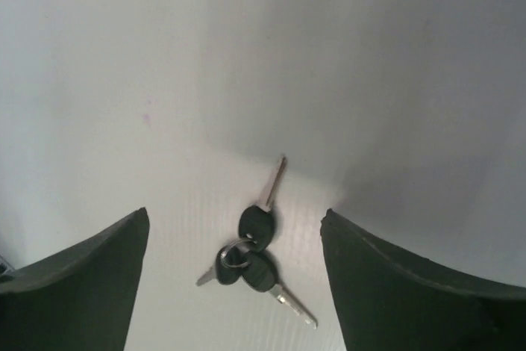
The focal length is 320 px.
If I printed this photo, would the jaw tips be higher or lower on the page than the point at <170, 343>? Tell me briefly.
In the photo, the jaw tips appear higher than the point at <170, 343>.
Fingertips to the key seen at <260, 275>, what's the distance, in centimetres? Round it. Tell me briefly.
From the fingertips, the distance to the key seen at <260, 275> comes to 5 cm.
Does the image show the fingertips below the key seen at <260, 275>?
No.
